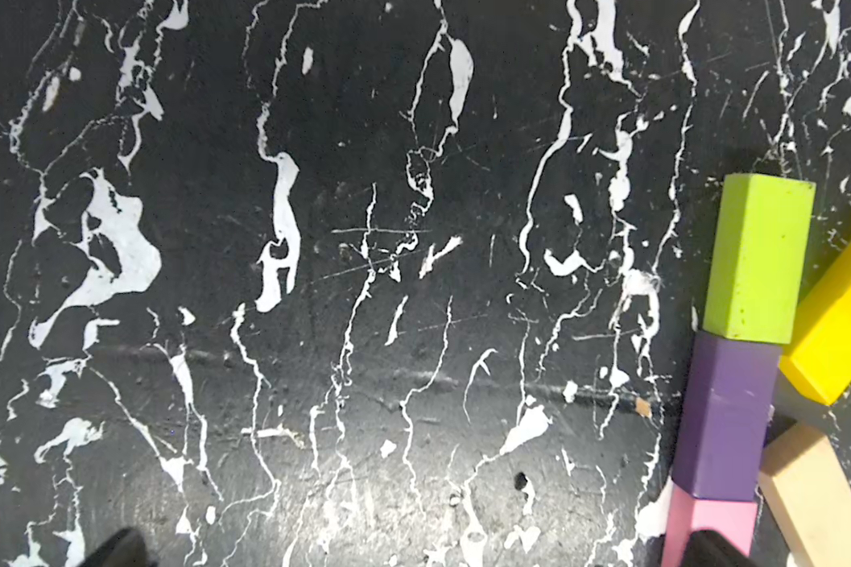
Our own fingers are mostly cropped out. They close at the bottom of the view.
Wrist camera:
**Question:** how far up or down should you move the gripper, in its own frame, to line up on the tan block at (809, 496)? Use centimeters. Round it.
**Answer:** Down 10 cm

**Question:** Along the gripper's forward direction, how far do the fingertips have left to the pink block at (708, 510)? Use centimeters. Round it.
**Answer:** Roughly 9 cm

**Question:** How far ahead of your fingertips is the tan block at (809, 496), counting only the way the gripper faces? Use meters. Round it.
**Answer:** Roughly 0.10 m

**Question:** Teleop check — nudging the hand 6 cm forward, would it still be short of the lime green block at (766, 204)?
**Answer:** Yep

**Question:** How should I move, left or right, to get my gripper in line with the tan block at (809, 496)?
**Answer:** Right

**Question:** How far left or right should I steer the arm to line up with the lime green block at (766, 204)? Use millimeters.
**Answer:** Right 131 mm

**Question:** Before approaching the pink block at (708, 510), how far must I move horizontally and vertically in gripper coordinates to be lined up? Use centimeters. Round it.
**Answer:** Right 11 cm; down 9 cm

